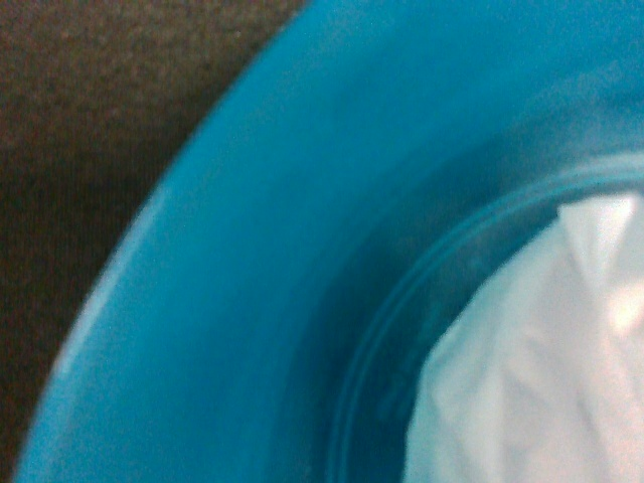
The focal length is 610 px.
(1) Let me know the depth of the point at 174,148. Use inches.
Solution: Around 3.2 inches
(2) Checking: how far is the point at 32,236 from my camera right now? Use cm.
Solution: Around 8.3 centimeters
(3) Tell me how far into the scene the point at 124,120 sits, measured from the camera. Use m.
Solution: Around 0.083 meters
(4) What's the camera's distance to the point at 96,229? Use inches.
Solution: Around 3.3 inches
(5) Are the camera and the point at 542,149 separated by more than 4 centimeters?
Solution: Yes
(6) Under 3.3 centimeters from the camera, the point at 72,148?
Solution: No
